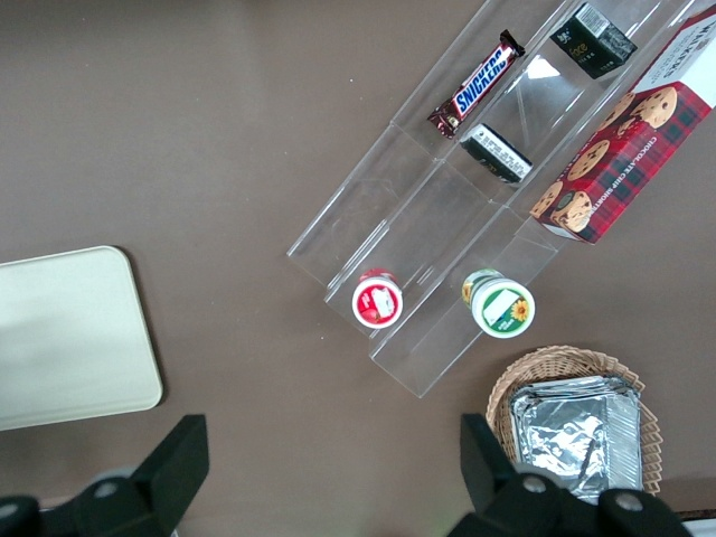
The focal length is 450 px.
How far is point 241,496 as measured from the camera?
708mm

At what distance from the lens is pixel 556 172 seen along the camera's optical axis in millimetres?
579

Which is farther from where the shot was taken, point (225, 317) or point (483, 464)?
point (225, 317)

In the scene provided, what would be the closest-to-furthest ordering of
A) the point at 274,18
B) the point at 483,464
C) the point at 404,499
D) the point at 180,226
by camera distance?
the point at 483,464 → the point at 274,18 → the point at 180,226 → the point at 404,499

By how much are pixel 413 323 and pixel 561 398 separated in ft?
0.726

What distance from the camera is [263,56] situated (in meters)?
0.584

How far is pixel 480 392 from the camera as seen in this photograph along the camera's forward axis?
0.661 meters

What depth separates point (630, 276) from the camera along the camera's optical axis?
0.615 metres

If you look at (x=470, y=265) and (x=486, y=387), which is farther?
(x=486, y=387)

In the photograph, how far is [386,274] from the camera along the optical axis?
458mm

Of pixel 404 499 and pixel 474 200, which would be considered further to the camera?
pixel 404 499

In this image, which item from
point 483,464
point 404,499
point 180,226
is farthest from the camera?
point 404,499

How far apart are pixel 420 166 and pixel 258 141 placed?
22.1cm

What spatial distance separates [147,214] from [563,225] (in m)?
0.537

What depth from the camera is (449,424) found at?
2.192 feet

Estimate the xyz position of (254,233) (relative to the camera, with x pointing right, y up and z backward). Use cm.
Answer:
(-15.6, 4.5, -62.8)

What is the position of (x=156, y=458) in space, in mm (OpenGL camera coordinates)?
(-53, -49, -113)

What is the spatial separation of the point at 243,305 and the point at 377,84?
0.361 meters

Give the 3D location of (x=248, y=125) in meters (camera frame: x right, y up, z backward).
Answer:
(-0.156, 0.188, -0.600)

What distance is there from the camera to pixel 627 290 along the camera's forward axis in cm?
61.9

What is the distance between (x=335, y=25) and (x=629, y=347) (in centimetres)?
59.8

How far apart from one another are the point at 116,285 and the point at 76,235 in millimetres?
89

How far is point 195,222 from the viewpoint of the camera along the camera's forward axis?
628 mm
